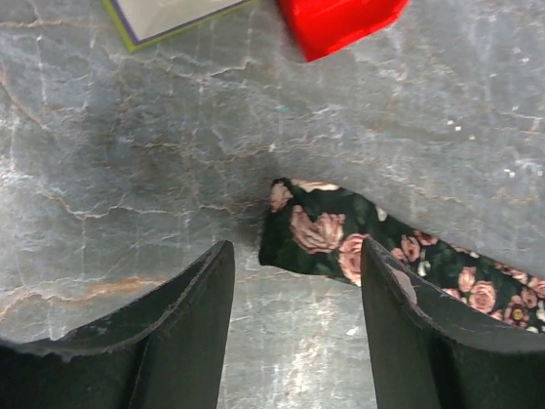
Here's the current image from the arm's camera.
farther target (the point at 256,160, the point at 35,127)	point at 256,160
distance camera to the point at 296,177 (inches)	7.8
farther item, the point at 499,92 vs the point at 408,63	point at 499,92
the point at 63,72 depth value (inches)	6.0
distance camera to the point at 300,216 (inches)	6.2
